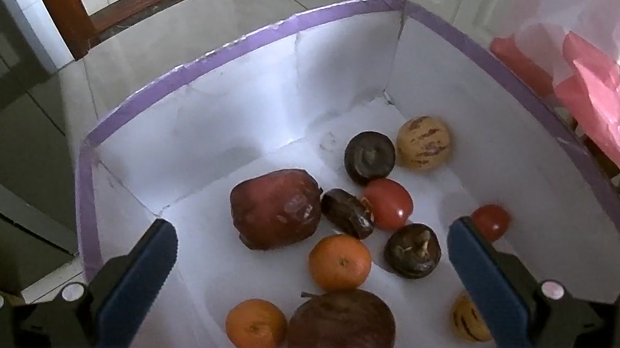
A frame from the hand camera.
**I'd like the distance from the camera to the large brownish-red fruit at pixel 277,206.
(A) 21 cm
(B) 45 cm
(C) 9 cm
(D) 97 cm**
(A)

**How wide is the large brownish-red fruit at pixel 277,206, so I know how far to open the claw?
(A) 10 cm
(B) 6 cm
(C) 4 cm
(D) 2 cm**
(B)

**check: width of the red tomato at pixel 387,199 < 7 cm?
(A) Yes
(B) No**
(A)

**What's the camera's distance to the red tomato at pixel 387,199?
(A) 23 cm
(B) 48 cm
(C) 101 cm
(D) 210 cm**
(A)

